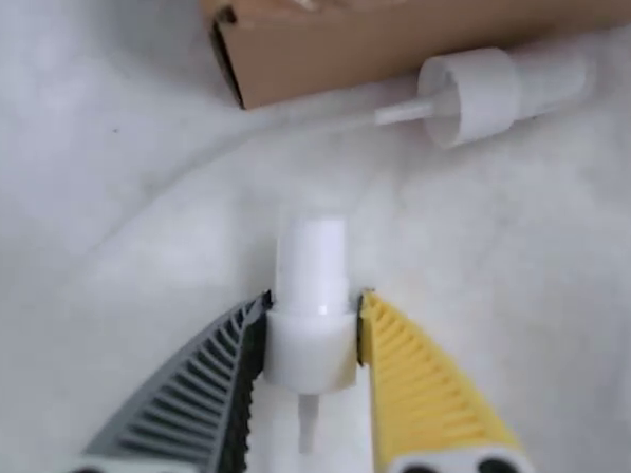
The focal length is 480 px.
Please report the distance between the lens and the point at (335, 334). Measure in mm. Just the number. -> 116
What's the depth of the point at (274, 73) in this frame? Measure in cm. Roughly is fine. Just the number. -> 11
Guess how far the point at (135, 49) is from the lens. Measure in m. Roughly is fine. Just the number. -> 0.14
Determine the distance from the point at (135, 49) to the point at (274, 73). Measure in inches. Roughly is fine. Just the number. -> 2
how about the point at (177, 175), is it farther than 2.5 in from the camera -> Yes.
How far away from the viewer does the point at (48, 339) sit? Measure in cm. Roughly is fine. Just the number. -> 13
